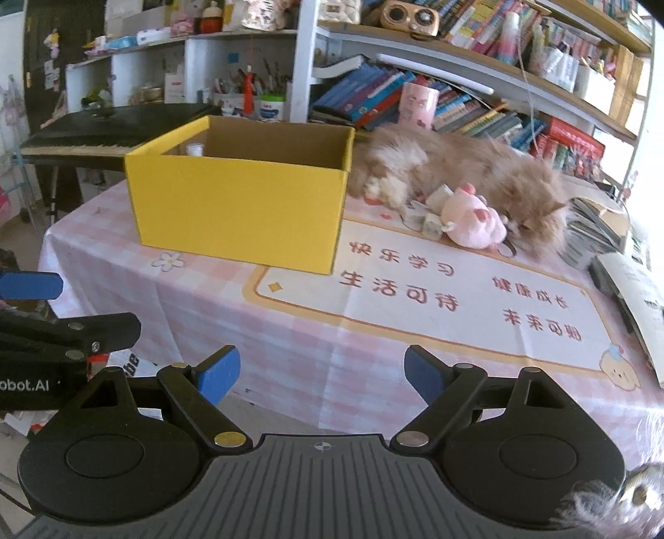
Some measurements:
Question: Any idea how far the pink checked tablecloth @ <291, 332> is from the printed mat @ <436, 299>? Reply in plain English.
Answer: Straight-line distance, the pink checked tablecloth @ <291, 332> to the printed mat @ <436, 299>: 16.2 cm.

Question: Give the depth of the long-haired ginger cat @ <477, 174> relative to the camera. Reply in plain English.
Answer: From the lens, the long-haired ginger cat @ <477, 174> is about 49.5 cm away.

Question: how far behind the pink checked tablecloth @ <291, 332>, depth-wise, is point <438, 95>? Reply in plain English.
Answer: The range offset of point <438, 95> beyond the pink checked tablecloth @ <291, 332> is 37.8 cm.

